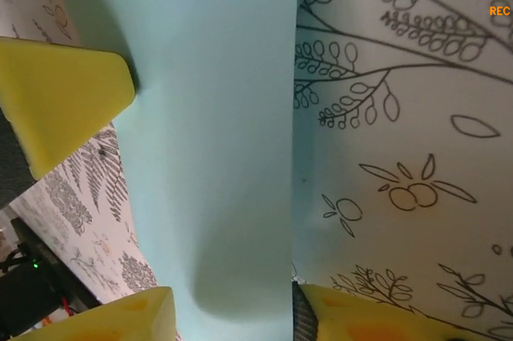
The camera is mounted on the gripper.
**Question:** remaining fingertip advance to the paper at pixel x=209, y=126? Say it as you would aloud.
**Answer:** Two centimetres.

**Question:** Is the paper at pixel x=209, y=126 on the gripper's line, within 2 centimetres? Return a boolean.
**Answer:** False

